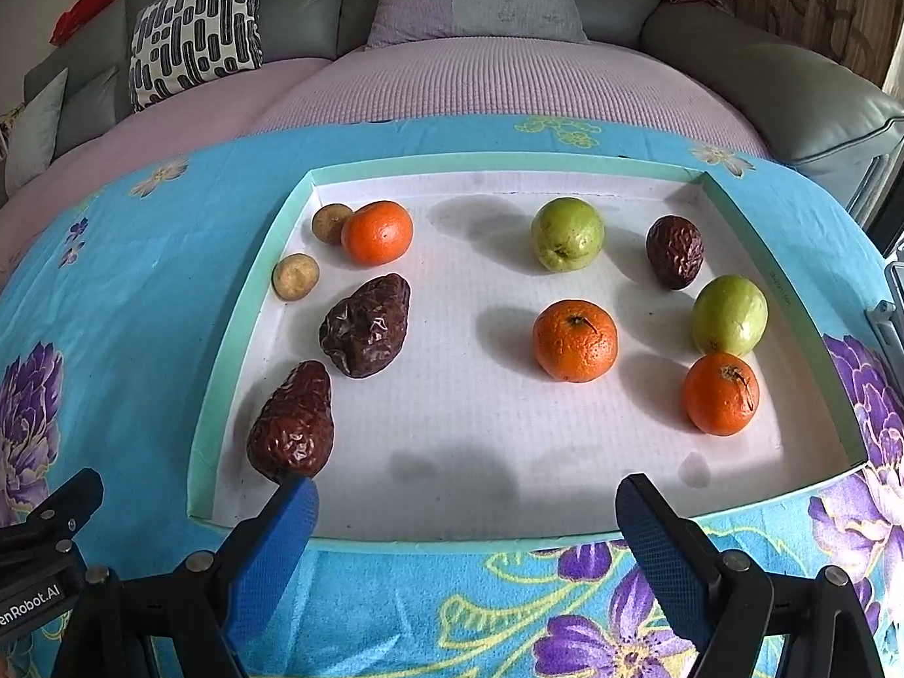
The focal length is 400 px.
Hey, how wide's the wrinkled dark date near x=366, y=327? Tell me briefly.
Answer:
1.7 in or so.
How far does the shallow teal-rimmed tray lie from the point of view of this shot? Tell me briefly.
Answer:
Estimated at 9.7 in.
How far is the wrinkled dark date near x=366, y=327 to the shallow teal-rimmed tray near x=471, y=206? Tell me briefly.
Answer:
Somewhere around 5.3 in.
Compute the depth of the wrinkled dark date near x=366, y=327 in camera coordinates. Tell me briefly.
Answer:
6.0 in from the camera.
